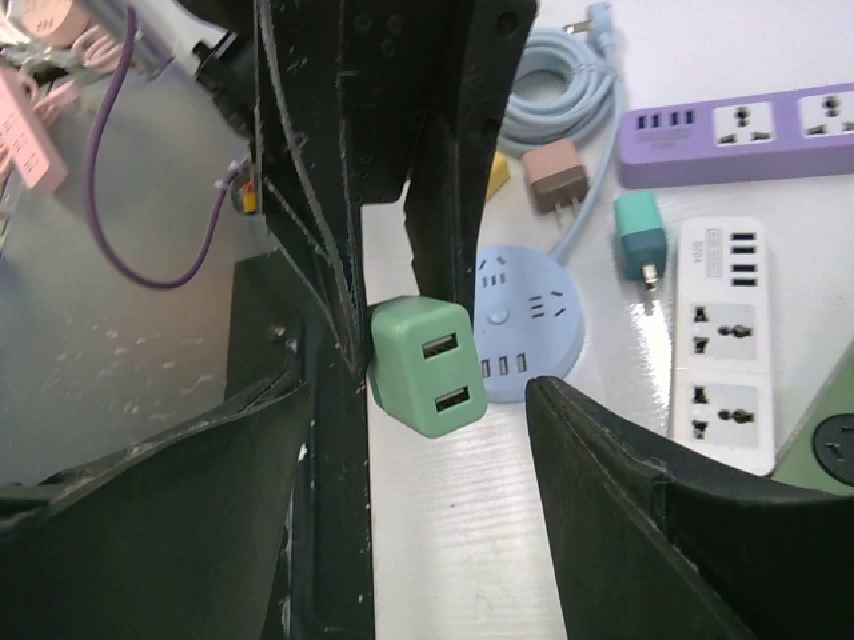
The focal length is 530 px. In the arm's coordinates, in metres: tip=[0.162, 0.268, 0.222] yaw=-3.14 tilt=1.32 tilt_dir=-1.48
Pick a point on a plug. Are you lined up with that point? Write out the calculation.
Plug: at (424, 376)
Going straight down, the gripper lands at: (428, 392)
Error right in the image ≈ -0.001 m
Error up in the image ≈ 0.005 m
Image right, in the arm's axes = (cos(yaw), sin(yaw)) = (cos(-3.14), sin(-3.14)) = (-1.000, -0.002)
Image up, in the arm's axes = (-sin(yaw), cos(yaw)) = (0.002, -1.000)
Move = error right × image right + error up × image up = -0.001 × (-1.000, -0.002) + 0.005 × (0.002, -1.000) = (0.001, -0.005) m
Goal = tip + move = (0.162, 0.268) + (0.001, -0.005) = (0.163, 0.263) m
Length of the move = √(0.001² + (-0.005)²) = 0.005 m
Lined up (within 0.02 m)? 0.005 < 0.02, so yes
